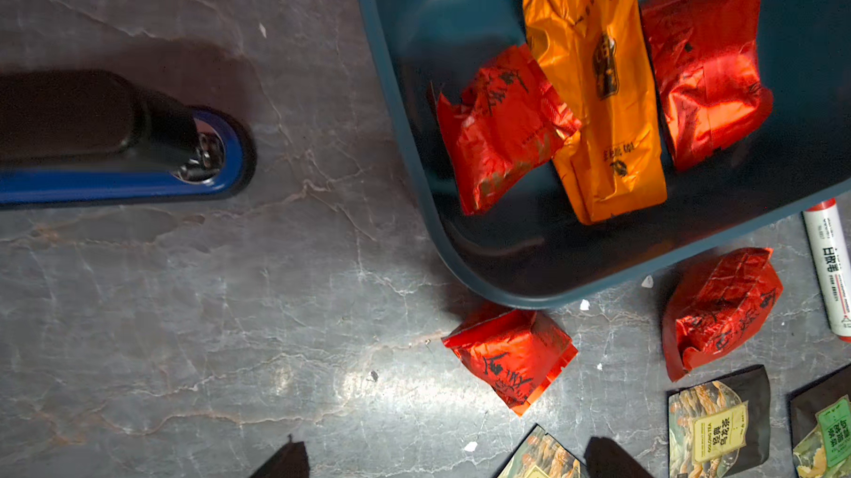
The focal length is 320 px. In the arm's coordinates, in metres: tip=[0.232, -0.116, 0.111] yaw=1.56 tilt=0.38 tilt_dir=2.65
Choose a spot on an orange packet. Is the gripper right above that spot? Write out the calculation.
Orange packet: at (584, 33)
Spot straight below the gripper: (418, 341)
Offset right in the image ~ 0.084 m
Offset up in the image ~ 0.156 m
Image right, in the arm's axes = (cos(yaw), sin(yaw)) = (cos(1.56), sin(1.56)) = (0.011, 1.000)
Image up, in the arm's axes = (-sin(yaw), cos(yaw)) = (-1.000, 0.011)
Move = offset right * image right + offset up * image up = 0.084 * (0.011, 1.000) + 0.156 * (-1.000, 0.011) = (-0.155, 0.086) m
Goal = tip + move = (0.232, -0.116) + (-0.155, 0.086) = (0.077, -0.030) m
Length of the move = sqrt((-0.155)**2 + 0.086**2) = 0.177 m
Lined up (within 0.02 m)? 0.177 >= 0.02, so no
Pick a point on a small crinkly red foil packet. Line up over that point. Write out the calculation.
Small crinkly red foil packet: at (726, 295)
Spot straight below the gripper: (418, 341)
Offset right in the image ~ 0.177 m
Offset up in the image ~ 0.027 m
Image right, in the arm's axes = (cos(yaw), sin(yaw)) = (cos(1.56), sin(1.56)) = (0.011, 1.000)
Image up, in the arm's axes = (-sin(yaw), cos(yaw)) = (-1.000, 0.011)
Move = offset right * image right + offset up * image up = 0.177 * (0.011, 1.000) + 0.027 * (-1.000, 0.011) = (-0.025, 0.177) m
Goal = tip + move = (0.232, -0.116) + (-0.025, 0.177) = (0.207, 0.061) m
Length of the move = sqrt((-0.025)**2 + 0.177**2) = 0.179 m
Lined up already (within 0.02 m)? 0.179 >= 0.02, so no
